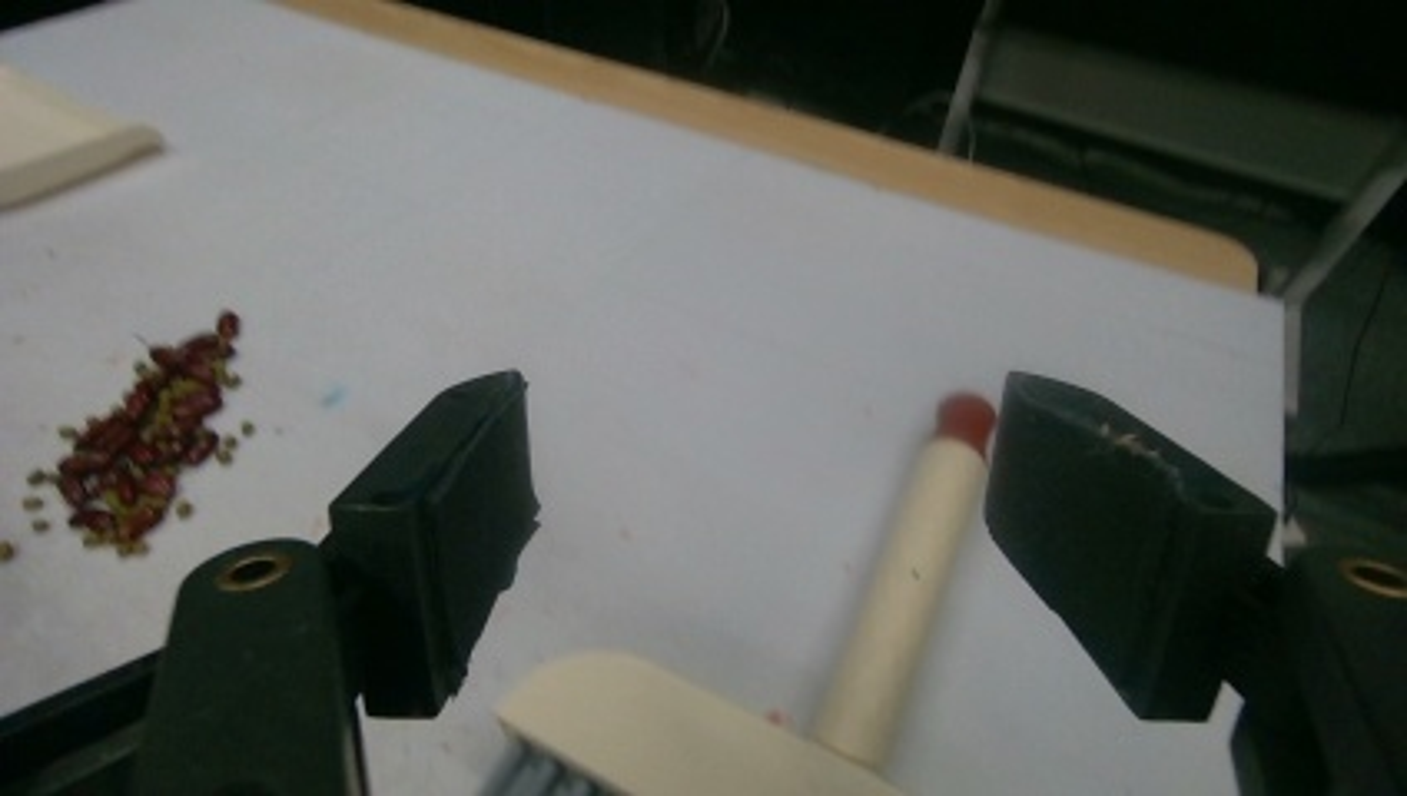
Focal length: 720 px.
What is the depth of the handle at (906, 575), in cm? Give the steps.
Real span ≈ 2.2 cm
Endpoints: (877, 565), (943, 588)
Span in pixels = √((943 − 877)² + (588 − 565)²) = 70 px
Depth = focal length × real span / span in pixels = 720 × 2.2 / 70 = 22.6 cm
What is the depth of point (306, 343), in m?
0.299
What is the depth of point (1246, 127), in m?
1.392
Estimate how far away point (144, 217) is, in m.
0.358
